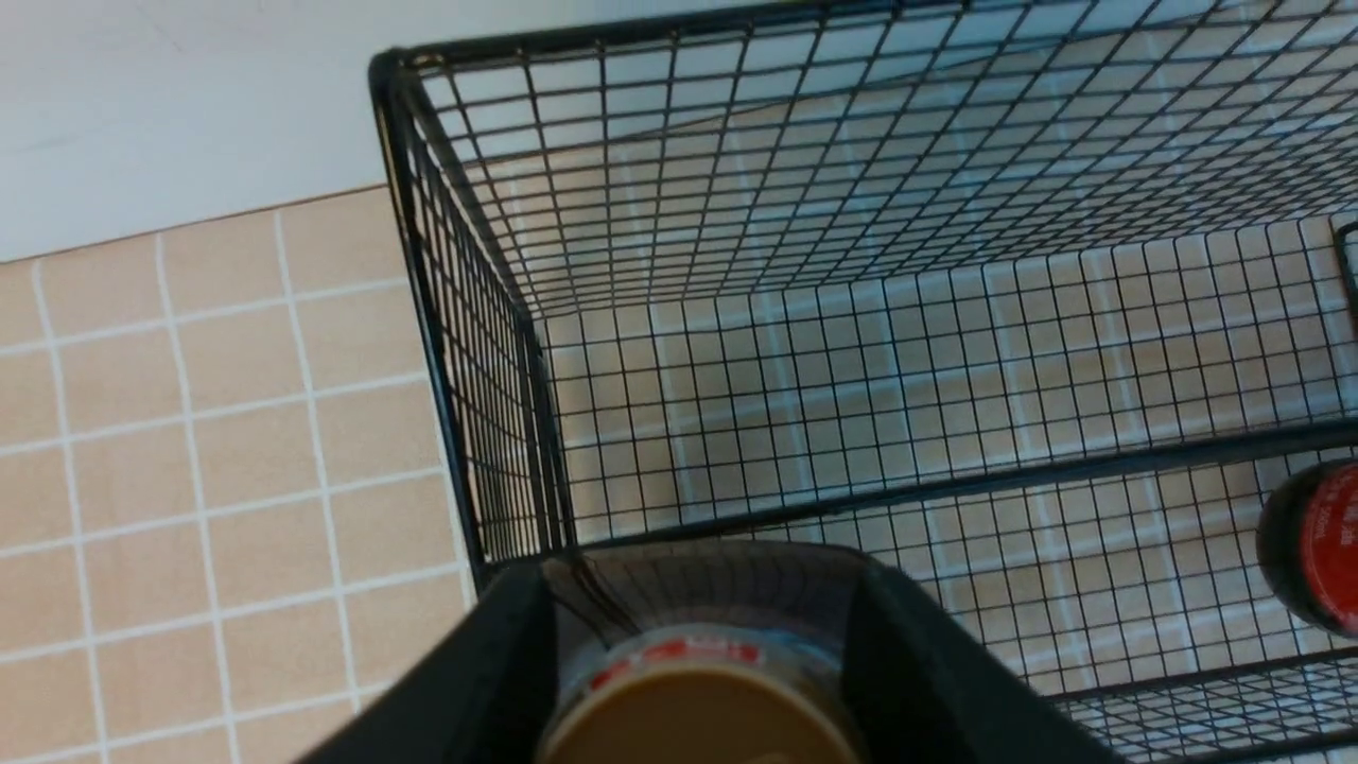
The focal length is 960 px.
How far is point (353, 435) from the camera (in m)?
0.397
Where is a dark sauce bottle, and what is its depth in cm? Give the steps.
Pixel: (1316, 547)
Opposite edges: (1306, 469), (1306, 621)
Size in pixels = 621 − 469 = 152 px
True size ≈ 5.5 cm
Distance from the camera = focal length × true size / size in pixels = 960 × 5.5 / 152 = 34.7 cm
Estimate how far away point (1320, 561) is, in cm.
33.1
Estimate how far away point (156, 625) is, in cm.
38.5
